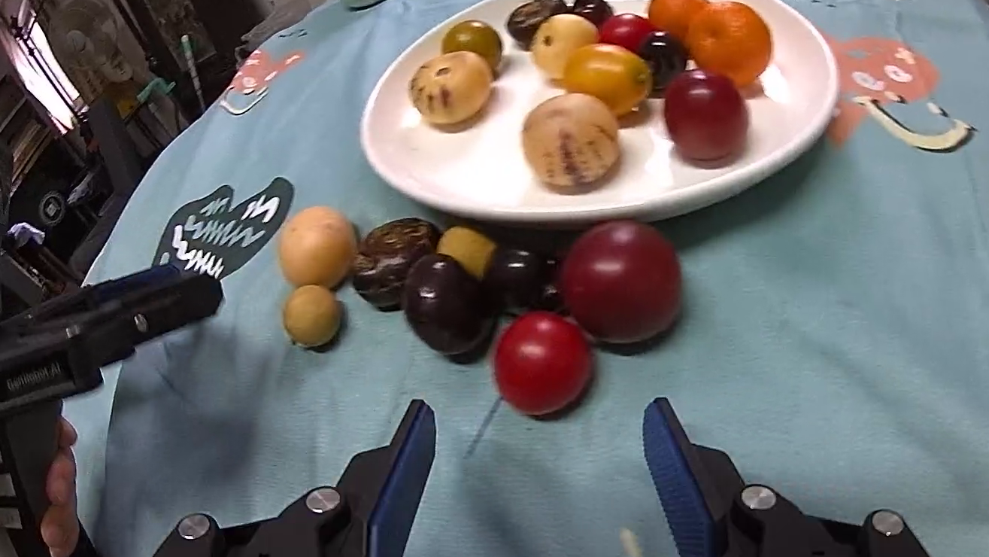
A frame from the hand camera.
1. From the camera's spot, on which side of the small red fruit located at (704, 104) should I tell someone to look for the red round fruit located at (541, 359), left or right?
Left.
2. If you slide a card upward over the picture from the bottom, which of the red round fruit located at (541, 359) or the small red fruit located at (704, 104) disappears later?
The small red fruit.
3. Would nudging the small red fruit located at (704, 104) rightward in the camera's view give it more room from the red round fruit located at (541, 359)?
Yes.
